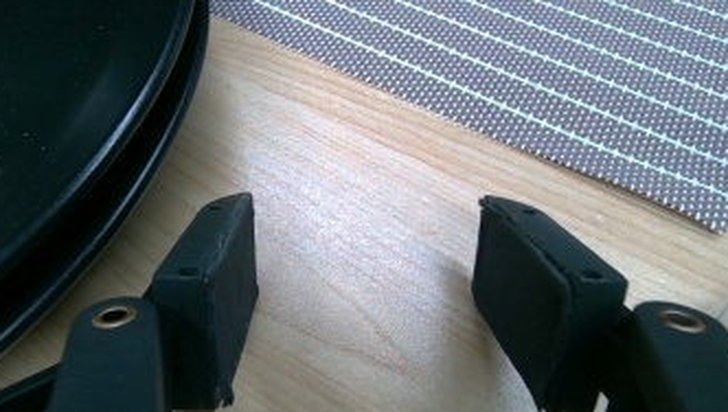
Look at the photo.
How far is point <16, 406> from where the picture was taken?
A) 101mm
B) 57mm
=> B) 57mm
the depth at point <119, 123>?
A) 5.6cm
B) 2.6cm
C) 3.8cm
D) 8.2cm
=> D) 8.2cm
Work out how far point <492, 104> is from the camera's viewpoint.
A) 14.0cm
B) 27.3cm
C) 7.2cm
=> A) 14.0cm
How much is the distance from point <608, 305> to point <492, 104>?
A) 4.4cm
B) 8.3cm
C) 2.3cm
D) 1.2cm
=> B) 8.3cm
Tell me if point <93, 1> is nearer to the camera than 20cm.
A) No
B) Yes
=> B) Yes
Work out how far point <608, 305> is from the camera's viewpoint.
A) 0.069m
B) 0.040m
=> A) 0.069m
